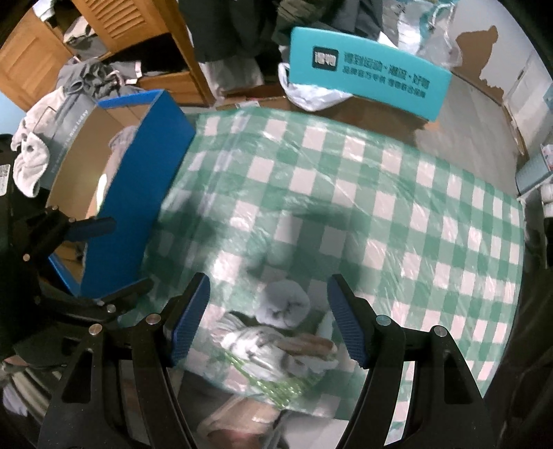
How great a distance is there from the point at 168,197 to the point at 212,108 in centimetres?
71.0

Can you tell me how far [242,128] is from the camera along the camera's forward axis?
299 millimetres

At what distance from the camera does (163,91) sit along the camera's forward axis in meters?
0.224

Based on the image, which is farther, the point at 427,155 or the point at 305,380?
the point at 427,155

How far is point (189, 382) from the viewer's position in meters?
0.317

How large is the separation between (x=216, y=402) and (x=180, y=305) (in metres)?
0.401

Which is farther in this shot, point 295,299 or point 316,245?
point 316,245

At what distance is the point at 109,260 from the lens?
221 millimetres

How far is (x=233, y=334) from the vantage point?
7.86 inches

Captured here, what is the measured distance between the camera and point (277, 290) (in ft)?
0.706

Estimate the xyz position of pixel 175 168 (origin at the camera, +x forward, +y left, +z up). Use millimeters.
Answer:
(314, 149, 89)

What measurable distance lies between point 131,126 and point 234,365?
400 mm

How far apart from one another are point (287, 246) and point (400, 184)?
183mm

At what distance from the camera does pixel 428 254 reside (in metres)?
0.233

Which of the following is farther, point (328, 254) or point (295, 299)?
point (328, 254)

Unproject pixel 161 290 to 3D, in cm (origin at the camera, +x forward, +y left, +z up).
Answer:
(26.3, 15.0, -9.5)

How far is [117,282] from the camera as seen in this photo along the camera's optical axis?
0.796 feet

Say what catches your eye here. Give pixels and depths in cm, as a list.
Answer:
- green checked cloth (363, 193): 26.6 cm
